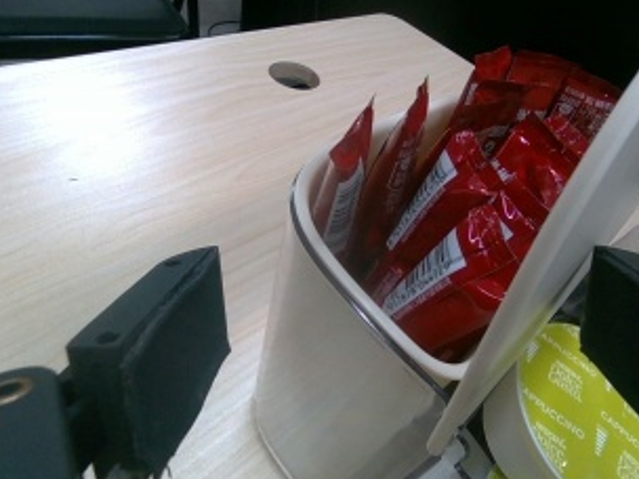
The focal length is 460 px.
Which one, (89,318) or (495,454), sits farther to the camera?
(89,318)

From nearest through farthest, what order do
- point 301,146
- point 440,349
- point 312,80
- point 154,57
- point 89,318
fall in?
1. point 440,349
2. point 89,318
3. point 301,146
4. point 154,57
5. point 312,80

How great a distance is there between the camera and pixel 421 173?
14.4 cm

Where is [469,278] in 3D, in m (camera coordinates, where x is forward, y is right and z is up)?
(0.105, 0.036, -0.009)

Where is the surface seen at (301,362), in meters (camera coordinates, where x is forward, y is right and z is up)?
(0.143, -0.005, -0.038)

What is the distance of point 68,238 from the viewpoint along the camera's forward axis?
26.1cm

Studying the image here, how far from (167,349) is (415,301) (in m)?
0.067

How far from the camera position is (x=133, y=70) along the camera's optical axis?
14.97 inches

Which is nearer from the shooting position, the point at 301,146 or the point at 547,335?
the point at 547,335

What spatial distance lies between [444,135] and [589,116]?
8.7cm

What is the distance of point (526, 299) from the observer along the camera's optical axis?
59 mm

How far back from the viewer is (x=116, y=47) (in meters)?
0.890

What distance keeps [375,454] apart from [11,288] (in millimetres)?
200

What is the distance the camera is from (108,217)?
0.276 meters

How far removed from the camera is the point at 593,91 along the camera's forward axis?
0.580 feet

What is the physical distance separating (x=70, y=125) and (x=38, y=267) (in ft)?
0.398

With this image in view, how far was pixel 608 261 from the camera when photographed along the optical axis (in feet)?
0.239

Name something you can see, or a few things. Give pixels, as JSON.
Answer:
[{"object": "lid", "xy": [625, 169]}, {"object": "clear storage box", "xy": [333, 358]}]
